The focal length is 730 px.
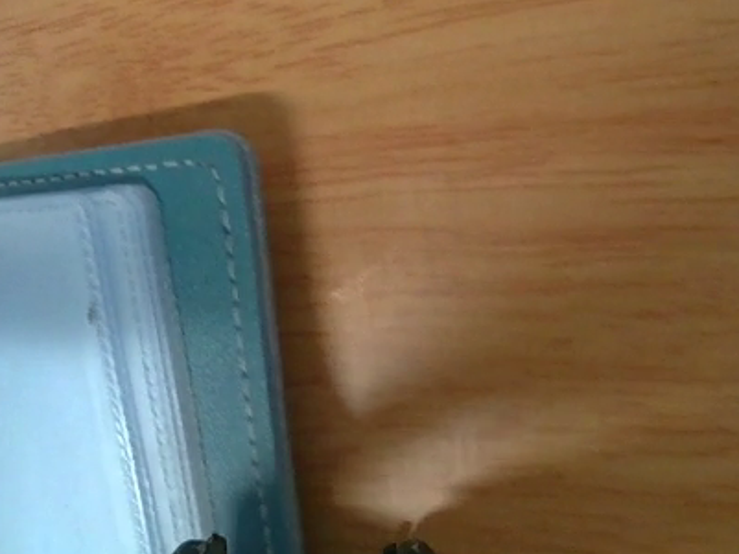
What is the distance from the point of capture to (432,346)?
0.088m

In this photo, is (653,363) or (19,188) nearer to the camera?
(653,363)

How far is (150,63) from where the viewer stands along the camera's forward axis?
96mm

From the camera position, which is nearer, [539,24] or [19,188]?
[539,24]

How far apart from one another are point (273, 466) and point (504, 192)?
0.043m

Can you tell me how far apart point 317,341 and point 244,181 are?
0.076 feet

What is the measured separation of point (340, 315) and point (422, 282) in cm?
1.2

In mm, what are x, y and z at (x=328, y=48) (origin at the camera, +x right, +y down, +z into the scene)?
(-5, -26, 85)

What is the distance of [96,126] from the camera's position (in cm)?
10.1

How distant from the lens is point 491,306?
8.4 centimetres

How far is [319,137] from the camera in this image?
0.088 meters

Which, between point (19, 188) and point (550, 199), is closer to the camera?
point (550, 199)

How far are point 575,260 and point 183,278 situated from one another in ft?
0.150

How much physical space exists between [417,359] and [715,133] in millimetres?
39

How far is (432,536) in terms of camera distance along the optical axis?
3.64 inches

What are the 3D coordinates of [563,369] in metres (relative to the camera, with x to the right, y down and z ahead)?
(0.021, 0.010, 0.082)

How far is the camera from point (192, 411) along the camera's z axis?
0.091m

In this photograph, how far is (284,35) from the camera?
8.7 cm

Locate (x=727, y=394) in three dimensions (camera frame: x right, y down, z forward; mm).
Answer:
(36, 12, 76)

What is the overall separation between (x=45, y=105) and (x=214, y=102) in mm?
31

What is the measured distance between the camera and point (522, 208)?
0.263ft
